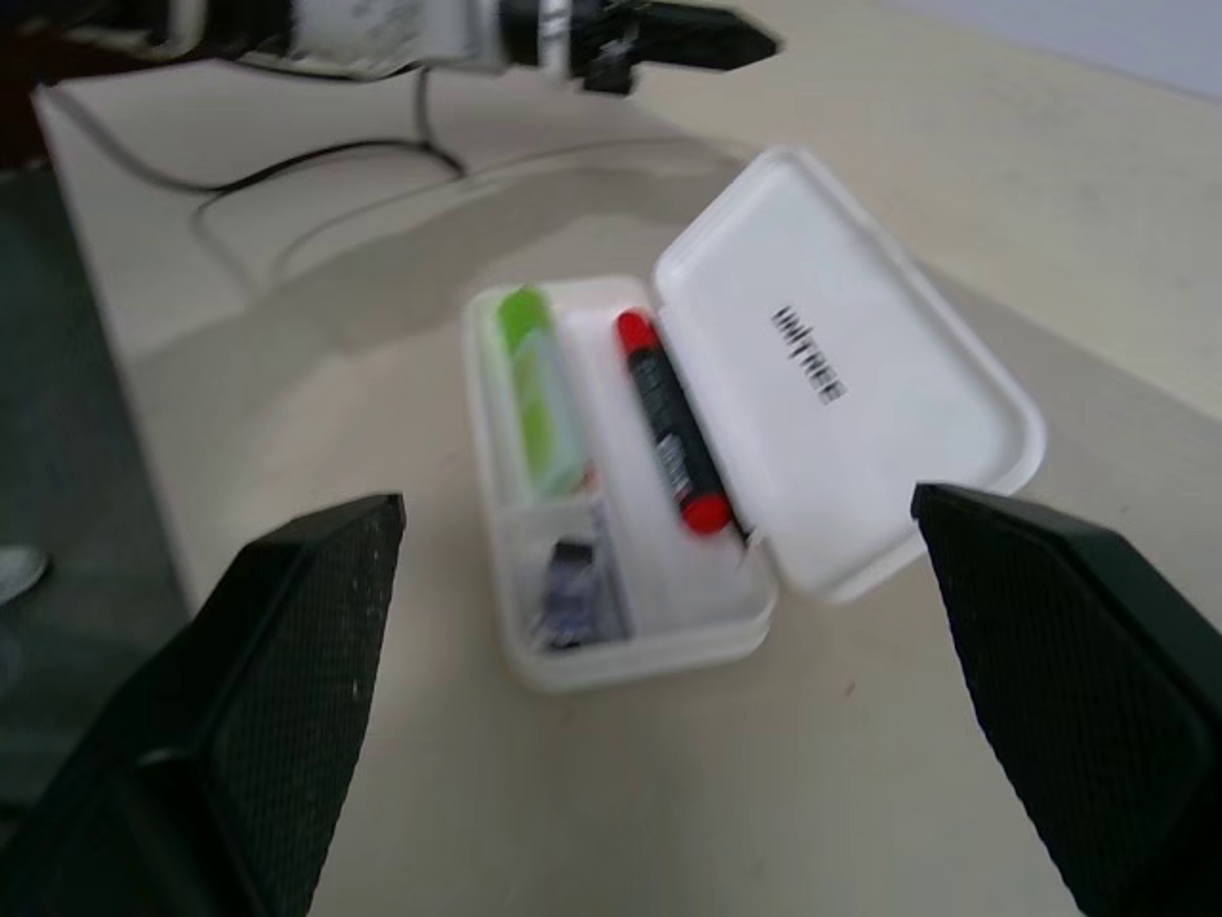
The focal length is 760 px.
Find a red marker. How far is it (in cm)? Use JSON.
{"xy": [671, 419], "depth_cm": 27.6}
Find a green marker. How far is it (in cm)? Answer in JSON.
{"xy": [539, 392], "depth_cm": 27.5}
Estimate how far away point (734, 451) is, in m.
0.27
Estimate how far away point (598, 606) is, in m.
0.24
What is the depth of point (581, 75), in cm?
34.8
